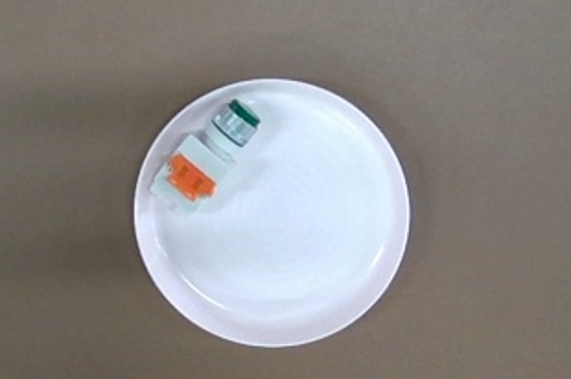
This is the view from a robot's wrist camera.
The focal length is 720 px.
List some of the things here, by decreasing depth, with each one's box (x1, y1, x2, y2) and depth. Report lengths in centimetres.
1. white plate: [134, 79, 409, 346]; 49.5 cm
2. small plastic bottle: [151, 99, 260, 212]; 45.8 cm

